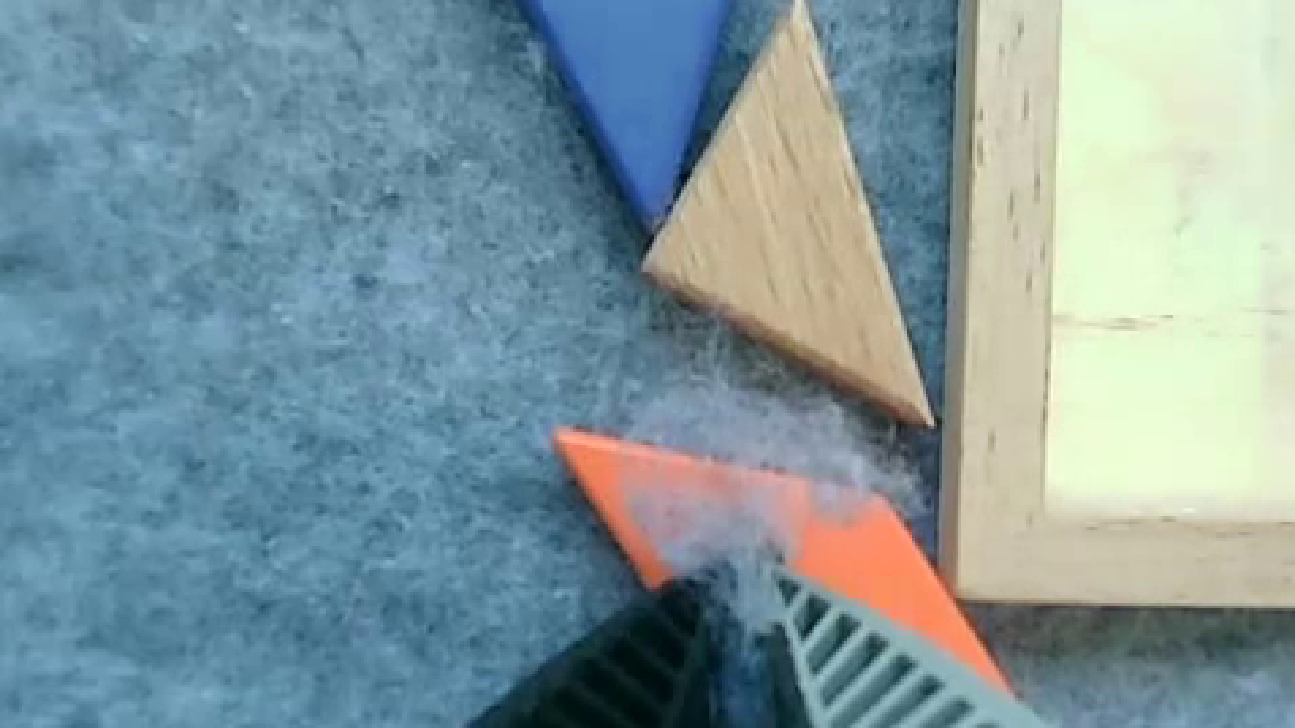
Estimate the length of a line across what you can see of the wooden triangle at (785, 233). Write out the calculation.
True span ≈ 2.3 cm
Opposite edges: (650, 275), (868, 208)
Span in pixels = √((868 − 650)² + (275 − 208)²) = 228 px
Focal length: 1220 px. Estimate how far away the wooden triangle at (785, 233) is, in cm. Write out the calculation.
Depth = focal length × true span ÷ span in pixels = 1220 × 2.3 ÷ 228 = 12.3 cm
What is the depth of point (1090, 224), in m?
0.137
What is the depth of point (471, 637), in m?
0.127
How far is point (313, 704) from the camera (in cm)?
12.4
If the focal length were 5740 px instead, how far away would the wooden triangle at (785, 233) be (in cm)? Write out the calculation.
Depth = focal length × true span ÷ span in pixels = 5740 × 2.3 ÷ 228 = 57.9 cm
